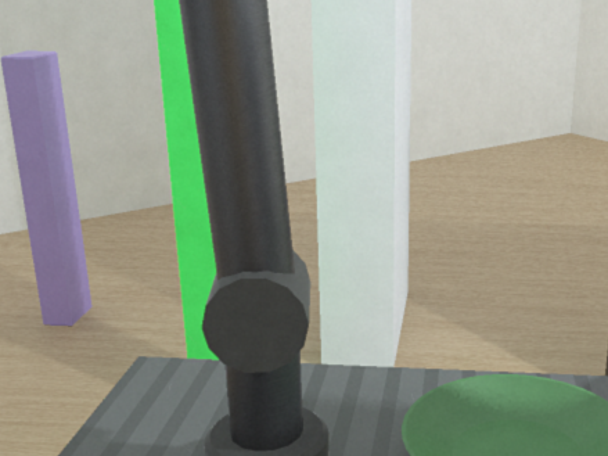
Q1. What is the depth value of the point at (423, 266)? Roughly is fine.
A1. 2.7 m

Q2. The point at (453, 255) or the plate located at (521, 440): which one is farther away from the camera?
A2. the point at (453, 255)

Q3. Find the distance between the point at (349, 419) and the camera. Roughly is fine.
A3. 0.7 m

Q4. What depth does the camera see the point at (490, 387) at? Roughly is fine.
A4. 0.7 m

